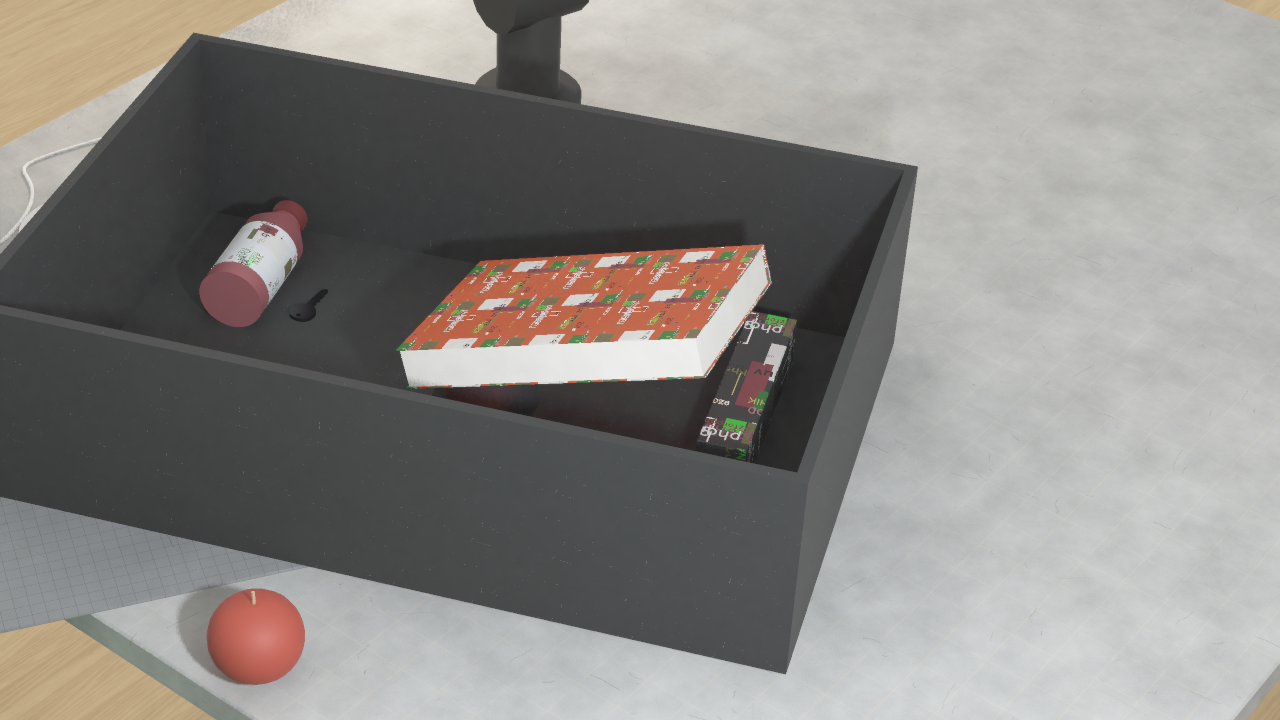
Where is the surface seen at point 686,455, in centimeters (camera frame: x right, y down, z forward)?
(3.0, 6.2, 158.6)

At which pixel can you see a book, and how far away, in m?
(588,318), 1.740 m

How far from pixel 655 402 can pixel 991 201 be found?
43.4 cm

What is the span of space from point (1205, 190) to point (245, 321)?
2.845 ft

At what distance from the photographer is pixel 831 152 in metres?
1.89

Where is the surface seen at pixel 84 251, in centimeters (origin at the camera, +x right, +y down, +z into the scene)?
(-42.0, -8.2, 184.6)

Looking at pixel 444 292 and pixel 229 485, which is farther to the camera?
pixel 444 292

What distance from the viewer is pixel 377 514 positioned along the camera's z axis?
1687 mm

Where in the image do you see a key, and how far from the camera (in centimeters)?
(307, 308), 197.1 centimeters

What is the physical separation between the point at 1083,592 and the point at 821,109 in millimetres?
671

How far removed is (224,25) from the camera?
4.15m

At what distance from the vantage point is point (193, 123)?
2.00 metres

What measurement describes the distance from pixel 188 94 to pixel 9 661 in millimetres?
1165

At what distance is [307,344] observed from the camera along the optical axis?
1939 mm

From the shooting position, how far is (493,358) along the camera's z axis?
1.74 meters

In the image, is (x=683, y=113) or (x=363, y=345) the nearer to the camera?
(x=363, y=345)

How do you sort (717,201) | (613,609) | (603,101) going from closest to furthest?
(613,609), (717,201), (603,101)

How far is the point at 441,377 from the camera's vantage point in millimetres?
1759

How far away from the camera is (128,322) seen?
1951 millimetres
